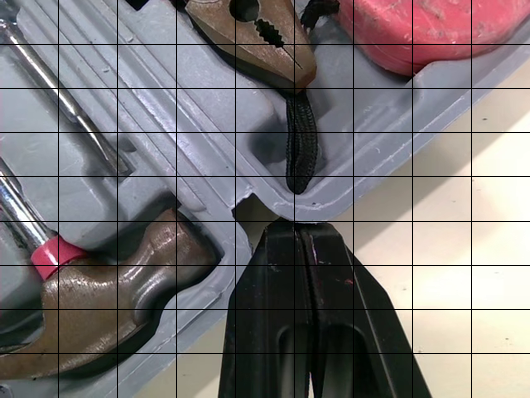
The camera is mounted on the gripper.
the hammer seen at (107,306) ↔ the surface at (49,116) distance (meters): 0.06
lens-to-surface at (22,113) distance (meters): 0.10
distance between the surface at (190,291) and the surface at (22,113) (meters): 0.08
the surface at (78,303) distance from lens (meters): 0.09
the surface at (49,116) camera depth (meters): 0.10
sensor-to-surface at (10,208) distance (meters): 0.10
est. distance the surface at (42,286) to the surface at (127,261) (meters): 0.03
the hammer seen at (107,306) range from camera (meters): 0.09
